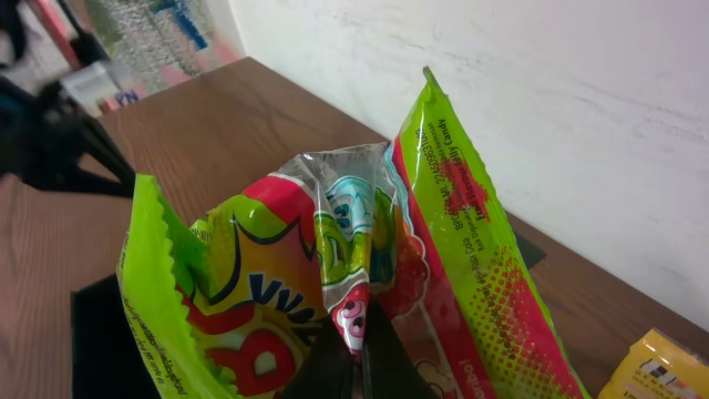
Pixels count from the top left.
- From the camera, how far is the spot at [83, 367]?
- 28.5 centimetres
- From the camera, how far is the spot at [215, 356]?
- 9.2 centimetres
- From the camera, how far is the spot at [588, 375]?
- 29.2 centimetres
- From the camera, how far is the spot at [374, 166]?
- 10.7 centimetres
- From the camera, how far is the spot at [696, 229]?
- 29.3 centimetres
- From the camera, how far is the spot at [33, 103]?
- 29.0 centimetres
